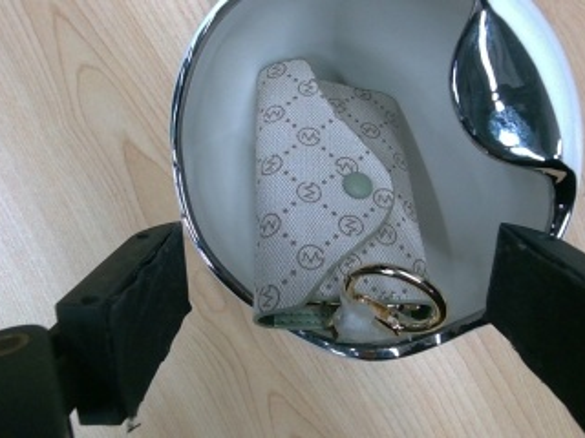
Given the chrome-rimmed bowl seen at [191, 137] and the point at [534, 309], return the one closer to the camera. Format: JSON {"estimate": "point at [534, 309]"}
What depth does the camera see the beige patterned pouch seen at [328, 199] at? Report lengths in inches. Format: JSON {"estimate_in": 5.2}
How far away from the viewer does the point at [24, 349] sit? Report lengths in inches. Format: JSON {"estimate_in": 2.4}
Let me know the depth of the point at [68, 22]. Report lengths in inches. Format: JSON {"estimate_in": 7.8}
